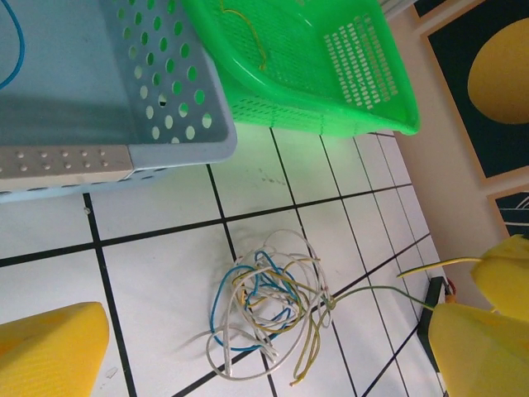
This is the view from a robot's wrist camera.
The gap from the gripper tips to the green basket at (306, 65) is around 17 inches.
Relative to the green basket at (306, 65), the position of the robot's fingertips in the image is lower.
